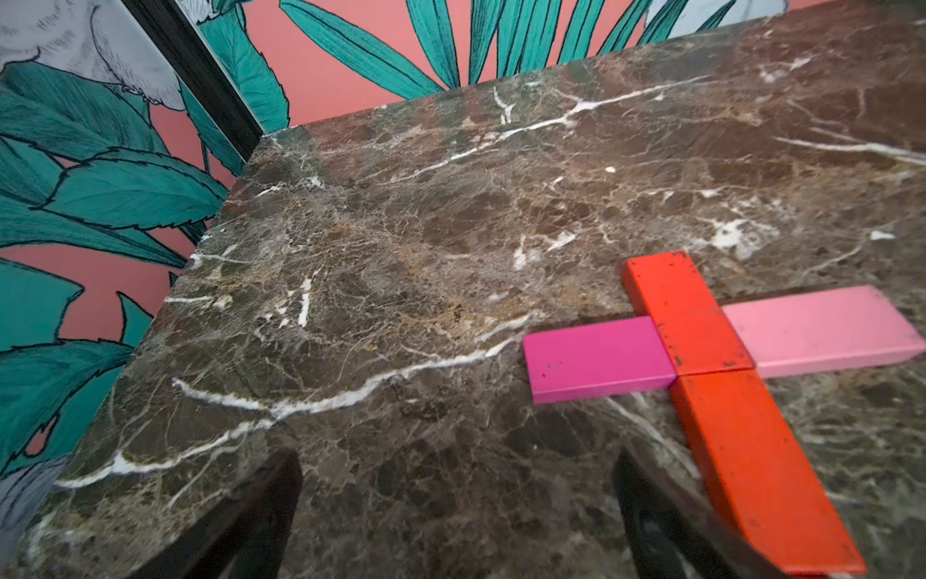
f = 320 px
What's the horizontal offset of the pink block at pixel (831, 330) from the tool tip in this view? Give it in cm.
16.0 centimetres to the right
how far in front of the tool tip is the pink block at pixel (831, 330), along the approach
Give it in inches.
roughly 2.0 inches
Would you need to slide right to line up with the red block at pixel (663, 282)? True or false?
true
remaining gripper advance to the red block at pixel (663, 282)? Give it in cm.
roughly 8.4 centimetres
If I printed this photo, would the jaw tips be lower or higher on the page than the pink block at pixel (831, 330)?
lower
